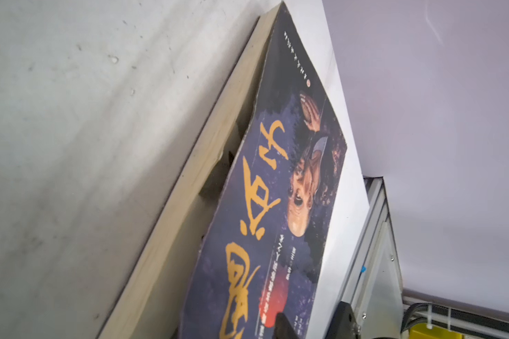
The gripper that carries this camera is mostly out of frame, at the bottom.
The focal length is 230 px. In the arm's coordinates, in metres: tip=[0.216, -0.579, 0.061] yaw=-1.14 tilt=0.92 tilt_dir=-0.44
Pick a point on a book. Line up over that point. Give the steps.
Book: at (256, 275)
Going straight down, the gripper lands at: (224, 323)
Gap right in the picture ≈ 0.028 m
Gap up in the picture ≈ 0.013 m
Picture right, in the arm's axes = (cos(yaw), sin(yaw)) = (cos(-1.14), sin(-1.14)) = (0.418, -0.909)
Picture up, in the arm's axes = (-sin(yaw), cos(yaw)) = (0.909, 0.418)
Move = gap right * picture right + gap up * picture up = 0.028 * (0.418, -0.909) + 0.013 * (0.909, 0.418) = (0.024, -0.020) m
Goal = tip + move = (0.216, -0.579) + (0.024, -0.020) = (0.240, -0.599) m
Distance to move = sqrt(0.024^2 + (-0.020)^2) = 0.031 m
Lined up already (within 0.02 m)? 0.031 >= 0.02, so no
